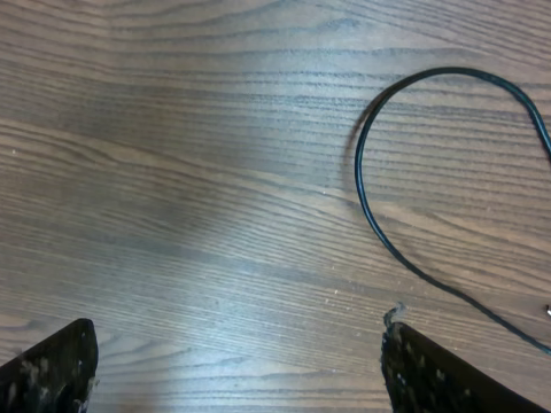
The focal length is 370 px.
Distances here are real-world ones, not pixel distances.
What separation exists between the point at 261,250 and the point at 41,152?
0.180m

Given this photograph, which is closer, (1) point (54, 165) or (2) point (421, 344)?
(2) point (421, 344)

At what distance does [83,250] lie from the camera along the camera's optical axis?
0.920ft

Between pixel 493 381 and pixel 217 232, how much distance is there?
23.8 cm

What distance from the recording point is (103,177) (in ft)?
0.877

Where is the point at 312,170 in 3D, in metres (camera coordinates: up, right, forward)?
(0.027, 0.027, 0.287)

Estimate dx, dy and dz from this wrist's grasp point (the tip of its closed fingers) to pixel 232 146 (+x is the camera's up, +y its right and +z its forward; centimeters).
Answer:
(7.8, -2.3, 17.9)

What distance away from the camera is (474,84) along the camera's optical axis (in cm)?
28.4

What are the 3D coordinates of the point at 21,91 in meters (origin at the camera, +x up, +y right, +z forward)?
(0.081, -0.177, 0.244)

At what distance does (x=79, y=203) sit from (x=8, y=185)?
53 mm

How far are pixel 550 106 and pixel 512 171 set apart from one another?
0.053m

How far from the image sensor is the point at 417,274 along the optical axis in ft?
1.055

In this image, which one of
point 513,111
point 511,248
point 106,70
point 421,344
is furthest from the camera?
point 511,248

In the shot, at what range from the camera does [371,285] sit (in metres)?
0.321

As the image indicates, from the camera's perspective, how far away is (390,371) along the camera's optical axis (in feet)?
0.303

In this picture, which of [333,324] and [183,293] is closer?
[183,293]

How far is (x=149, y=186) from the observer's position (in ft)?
0.898

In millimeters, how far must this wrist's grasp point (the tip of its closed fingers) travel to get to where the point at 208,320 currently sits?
231

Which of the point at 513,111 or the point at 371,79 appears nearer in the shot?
the point at 371,79

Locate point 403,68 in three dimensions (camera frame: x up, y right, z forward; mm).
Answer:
(99, 91, 274)

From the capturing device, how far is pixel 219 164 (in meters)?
0.276

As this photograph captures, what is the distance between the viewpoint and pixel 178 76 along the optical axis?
256mm

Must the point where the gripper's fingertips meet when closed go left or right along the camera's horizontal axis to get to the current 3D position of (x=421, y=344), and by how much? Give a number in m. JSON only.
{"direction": "right", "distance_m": 0.040}

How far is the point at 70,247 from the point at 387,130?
0.259 meters

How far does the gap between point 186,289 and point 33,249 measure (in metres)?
0.124

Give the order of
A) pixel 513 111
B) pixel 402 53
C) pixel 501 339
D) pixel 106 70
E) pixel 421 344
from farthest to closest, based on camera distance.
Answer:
pixel 501 339
pixel 513 111
pixel 402 53
pixel 106 70
pixel 421 344

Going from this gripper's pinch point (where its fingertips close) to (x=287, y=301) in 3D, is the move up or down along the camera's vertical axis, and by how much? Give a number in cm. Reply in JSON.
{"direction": "down", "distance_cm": 4.6}
